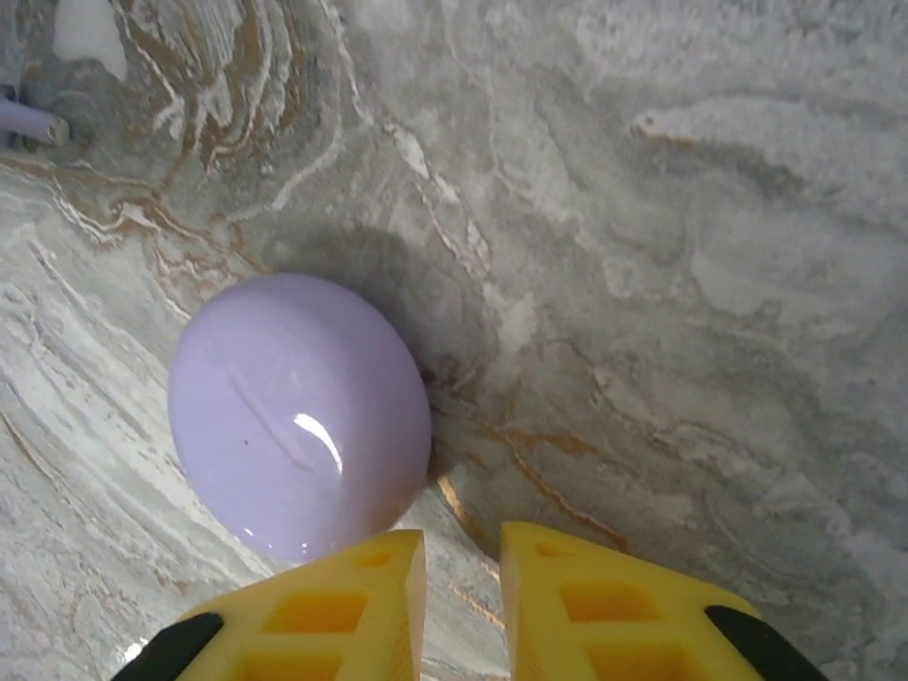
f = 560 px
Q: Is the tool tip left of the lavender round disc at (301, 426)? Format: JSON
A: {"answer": false}
